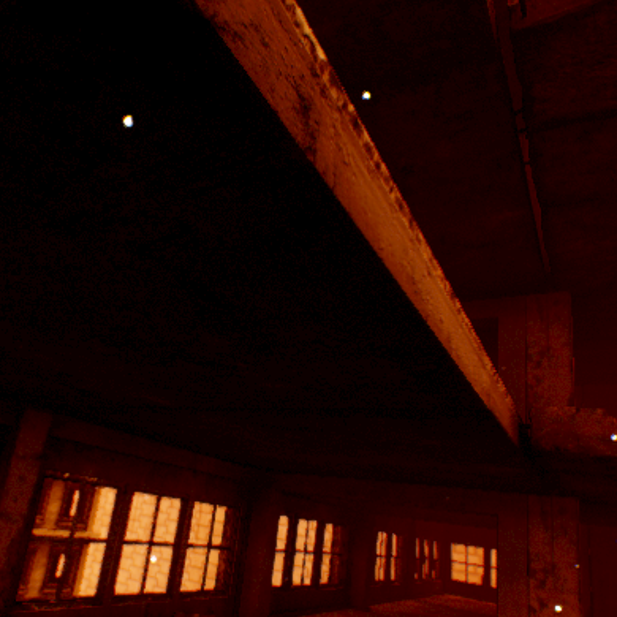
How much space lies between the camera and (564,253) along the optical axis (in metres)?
7.28

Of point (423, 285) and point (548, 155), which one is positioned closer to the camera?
point (423, 285)

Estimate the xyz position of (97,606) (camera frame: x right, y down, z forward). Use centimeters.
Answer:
(-270, 382, 578)

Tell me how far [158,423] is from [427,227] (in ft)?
13.7

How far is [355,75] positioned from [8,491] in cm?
530

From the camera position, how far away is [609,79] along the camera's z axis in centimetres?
478

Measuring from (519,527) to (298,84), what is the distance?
740cm

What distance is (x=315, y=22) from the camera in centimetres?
441

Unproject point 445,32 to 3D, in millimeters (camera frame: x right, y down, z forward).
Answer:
(1025, -2127, 4456)

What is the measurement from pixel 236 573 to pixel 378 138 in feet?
23.9

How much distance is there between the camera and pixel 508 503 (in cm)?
726

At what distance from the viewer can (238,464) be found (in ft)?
28.2

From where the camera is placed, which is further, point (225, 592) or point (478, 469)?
point (225, 592)

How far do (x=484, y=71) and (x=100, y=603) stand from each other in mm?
7162

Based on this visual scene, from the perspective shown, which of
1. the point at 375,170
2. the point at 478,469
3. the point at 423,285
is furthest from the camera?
the point at 478,469

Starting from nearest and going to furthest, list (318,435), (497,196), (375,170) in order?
1. (375,170)
2. (318,435)
3. (497,196)

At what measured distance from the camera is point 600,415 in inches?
165

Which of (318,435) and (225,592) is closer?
(318,435)

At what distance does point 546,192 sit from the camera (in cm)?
615

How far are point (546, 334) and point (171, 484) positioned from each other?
6028 millimetres

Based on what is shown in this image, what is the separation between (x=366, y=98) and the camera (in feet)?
16.7

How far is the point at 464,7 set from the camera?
14.0ft

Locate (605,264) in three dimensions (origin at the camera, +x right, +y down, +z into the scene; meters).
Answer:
(3.85, -0.50, 7.43)
